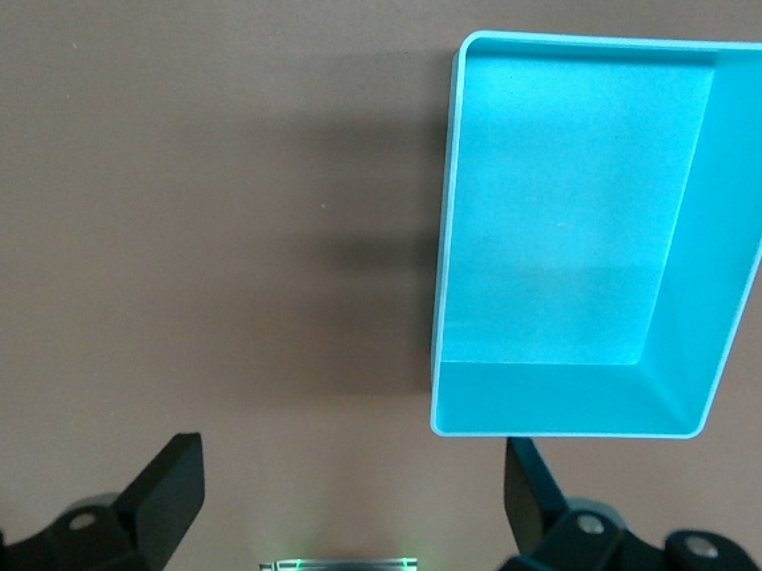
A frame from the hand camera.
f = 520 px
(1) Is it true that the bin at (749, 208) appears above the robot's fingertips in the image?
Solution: Yes
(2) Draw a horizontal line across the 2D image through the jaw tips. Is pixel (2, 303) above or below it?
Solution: Above
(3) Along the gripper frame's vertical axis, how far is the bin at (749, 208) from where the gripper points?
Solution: Up by 7.5 centimeters
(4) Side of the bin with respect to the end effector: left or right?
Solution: Right
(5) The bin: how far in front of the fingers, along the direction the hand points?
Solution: 23.6 centimeters
